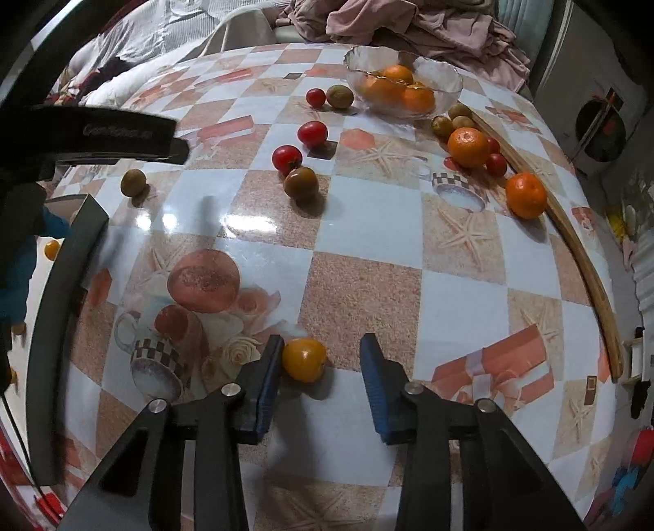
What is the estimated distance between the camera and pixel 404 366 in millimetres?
123

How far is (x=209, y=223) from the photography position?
161 mm

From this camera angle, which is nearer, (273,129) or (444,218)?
(444,218)

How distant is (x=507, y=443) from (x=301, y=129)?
22.1 centimetres

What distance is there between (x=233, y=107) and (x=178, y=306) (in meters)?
0.23

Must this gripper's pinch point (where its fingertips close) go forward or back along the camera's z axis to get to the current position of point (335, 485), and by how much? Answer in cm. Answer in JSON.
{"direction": "back", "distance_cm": 3.0}

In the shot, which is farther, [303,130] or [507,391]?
[303,130]

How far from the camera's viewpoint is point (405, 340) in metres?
0.13

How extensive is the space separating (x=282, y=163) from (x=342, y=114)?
101 mm

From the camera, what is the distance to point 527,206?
0.461ft

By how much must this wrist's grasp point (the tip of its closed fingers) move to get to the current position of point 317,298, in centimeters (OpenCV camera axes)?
(-0.3, -2.6, 1.0)

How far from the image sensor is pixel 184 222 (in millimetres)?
163

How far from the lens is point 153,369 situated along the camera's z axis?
124 millimetres

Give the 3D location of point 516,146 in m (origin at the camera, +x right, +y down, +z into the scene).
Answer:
(0.230, -0.156, 0.197)

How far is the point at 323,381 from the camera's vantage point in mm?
122

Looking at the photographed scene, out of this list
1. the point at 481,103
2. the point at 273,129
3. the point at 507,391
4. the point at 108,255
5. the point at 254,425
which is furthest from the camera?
the point at 481,103

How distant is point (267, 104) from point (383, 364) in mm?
269

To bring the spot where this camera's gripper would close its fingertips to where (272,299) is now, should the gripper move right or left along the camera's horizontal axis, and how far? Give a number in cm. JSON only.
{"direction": "left", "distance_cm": 2.9}

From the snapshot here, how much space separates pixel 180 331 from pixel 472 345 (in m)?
0.17

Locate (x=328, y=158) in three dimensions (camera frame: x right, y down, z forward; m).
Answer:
(0.006, -0.094, 0.181)

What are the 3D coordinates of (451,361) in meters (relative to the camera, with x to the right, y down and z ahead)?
(0.073, 0.046, 0.122)

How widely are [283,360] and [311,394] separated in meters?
0.03

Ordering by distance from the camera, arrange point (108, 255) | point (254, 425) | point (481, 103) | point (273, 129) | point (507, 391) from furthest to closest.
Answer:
point (481, 103), point (273, 129), point (108, 255), point (507, 391), point (254, 425)

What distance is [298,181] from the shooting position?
0.15m

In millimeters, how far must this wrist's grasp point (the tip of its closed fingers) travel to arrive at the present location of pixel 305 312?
22

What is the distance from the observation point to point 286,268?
0.481ft

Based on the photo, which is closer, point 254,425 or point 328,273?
point 254,425
